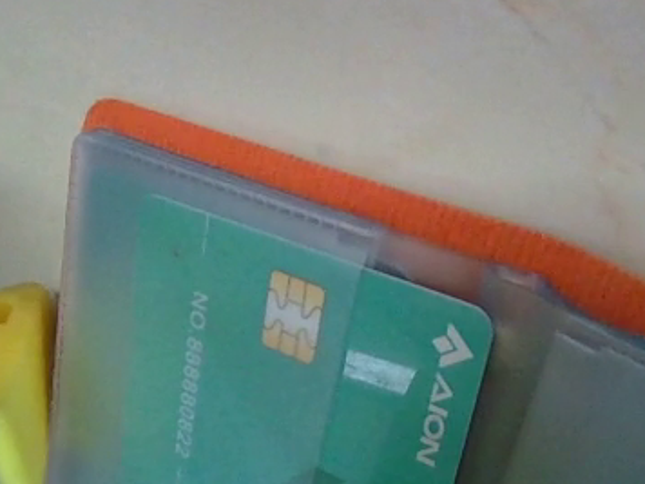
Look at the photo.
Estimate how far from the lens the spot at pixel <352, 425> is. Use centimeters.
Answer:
around 9.0 centimeters
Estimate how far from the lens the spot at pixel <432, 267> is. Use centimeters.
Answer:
around 8.5 centimeters
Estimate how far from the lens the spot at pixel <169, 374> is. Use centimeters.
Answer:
around 10.4 centimeters
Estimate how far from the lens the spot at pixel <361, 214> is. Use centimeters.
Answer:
around 9.2 centimeters
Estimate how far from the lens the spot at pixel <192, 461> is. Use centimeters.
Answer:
around 10.4 centimeters
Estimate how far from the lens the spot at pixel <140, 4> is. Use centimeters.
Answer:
around 10.8 centimeters
